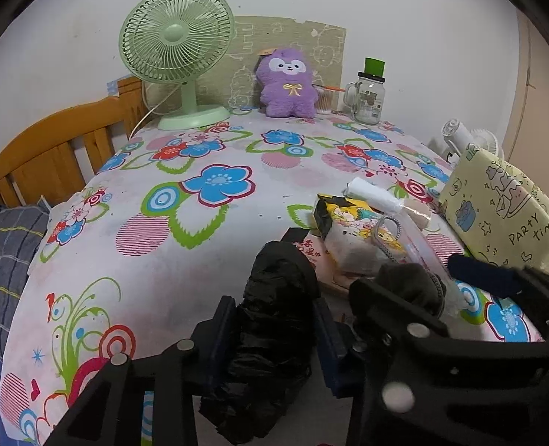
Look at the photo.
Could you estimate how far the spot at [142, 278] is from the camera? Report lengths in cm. 14.8 cm
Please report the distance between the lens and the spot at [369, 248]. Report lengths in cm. 12.9 cm
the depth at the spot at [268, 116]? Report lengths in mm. 499 mm
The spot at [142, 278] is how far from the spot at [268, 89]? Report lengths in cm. 48.8 cm
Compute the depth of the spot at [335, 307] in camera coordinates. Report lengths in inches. 5.4 in
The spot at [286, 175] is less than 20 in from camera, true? yes
